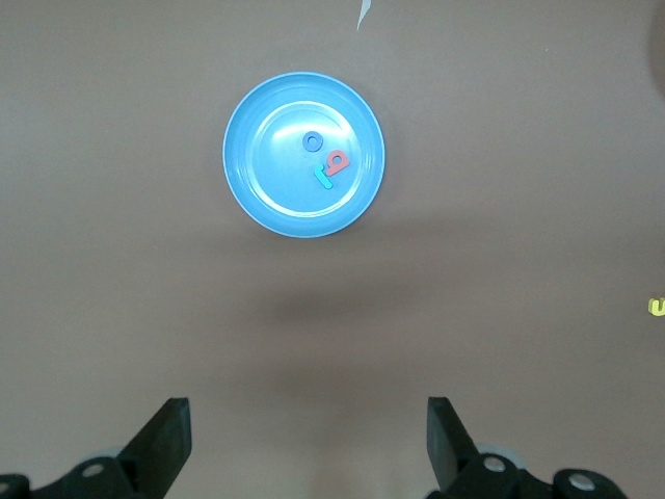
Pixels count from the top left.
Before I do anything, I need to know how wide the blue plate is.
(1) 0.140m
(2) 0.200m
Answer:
(2)
